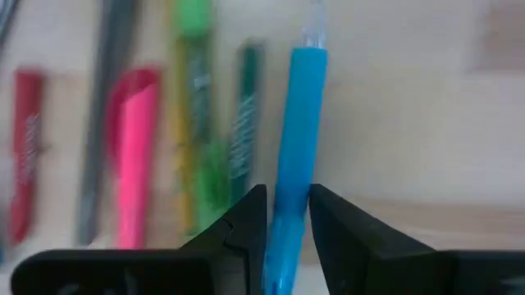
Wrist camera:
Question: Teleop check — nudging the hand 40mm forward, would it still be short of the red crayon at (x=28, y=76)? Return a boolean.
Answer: False

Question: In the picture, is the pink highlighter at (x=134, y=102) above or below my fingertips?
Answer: Above

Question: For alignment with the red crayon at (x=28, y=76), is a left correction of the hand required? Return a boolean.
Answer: True

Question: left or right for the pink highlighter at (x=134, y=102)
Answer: Left

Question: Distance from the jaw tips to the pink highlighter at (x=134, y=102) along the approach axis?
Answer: 0.006m

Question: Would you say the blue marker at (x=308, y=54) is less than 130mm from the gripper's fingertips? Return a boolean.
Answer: True

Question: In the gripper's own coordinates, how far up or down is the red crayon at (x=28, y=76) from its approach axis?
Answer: Up: 0.045m

